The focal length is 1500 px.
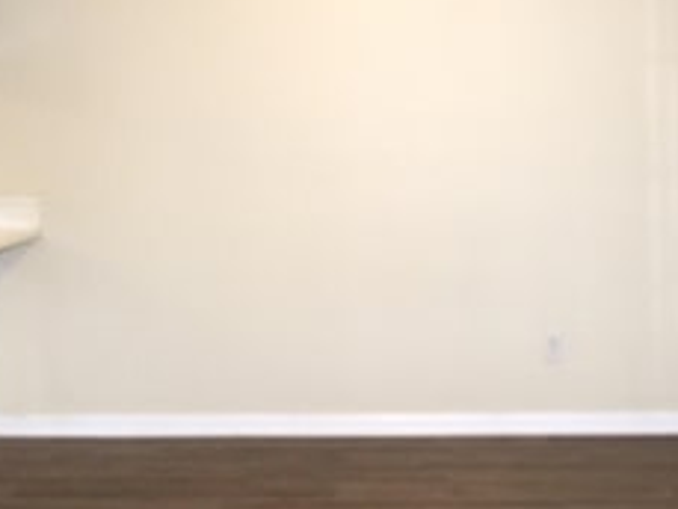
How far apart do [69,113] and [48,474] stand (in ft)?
5.24

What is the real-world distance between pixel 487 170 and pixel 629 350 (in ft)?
3.27

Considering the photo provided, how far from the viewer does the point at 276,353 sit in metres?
6.60

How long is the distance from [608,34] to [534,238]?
3.04ft

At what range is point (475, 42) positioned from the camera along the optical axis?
6389mm

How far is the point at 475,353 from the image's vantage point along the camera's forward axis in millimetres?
6513

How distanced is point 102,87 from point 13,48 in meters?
0.42

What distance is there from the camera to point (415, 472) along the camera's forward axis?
19.4 feet

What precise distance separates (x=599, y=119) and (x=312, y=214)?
1304mm

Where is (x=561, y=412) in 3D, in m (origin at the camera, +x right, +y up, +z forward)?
(0.97, -0.69, 6.50)

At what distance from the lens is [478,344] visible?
651 centimetres

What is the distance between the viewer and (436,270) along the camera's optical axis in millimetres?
6503

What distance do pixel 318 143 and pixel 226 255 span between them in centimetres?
64

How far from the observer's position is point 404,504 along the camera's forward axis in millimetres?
5439

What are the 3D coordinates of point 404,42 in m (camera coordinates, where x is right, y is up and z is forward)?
(0.28, 0.91, 6.41)

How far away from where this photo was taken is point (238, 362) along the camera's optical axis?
661cm

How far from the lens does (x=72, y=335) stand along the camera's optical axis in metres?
6.67

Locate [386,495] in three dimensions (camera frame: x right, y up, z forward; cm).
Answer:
(18, -90, 557)
